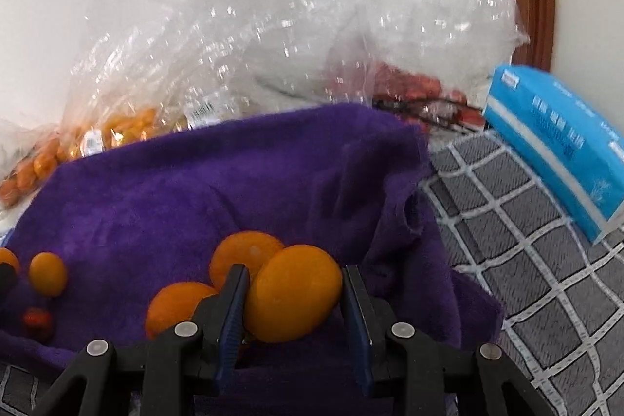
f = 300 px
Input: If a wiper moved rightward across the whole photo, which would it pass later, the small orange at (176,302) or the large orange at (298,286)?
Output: the large orange
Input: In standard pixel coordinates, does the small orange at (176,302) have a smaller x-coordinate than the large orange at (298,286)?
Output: yes
